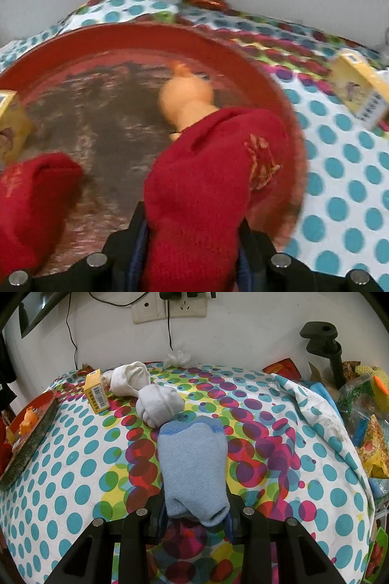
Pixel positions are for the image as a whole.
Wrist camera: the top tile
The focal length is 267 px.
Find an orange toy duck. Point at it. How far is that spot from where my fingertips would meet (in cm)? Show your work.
Where the fingertips would meet: at (187, 207), depth ~ 13.1 cm
Orange toy duck: at (184, 98), depth ~ 21.4 cm
Forward = object depth - fingertip depth = 21.4 - 13.1 = 8.3 cm
Right of the fingertips ~ -0.3 cm
Down from the fingertips ~ -6.6 cm
Distance = sqrt(forward**2 + right**2 + down**2) = sqrt(8.3**2 + (-0.3)**2 + (-6.6)**2) = 10.6 cm
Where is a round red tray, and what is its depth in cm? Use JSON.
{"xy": [123, 38], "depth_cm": 30.9}
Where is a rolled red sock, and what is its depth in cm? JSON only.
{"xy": [210, 186], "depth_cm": 10.3}
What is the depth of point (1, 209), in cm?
15.6
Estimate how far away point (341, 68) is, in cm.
26.9
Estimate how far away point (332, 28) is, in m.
0.374
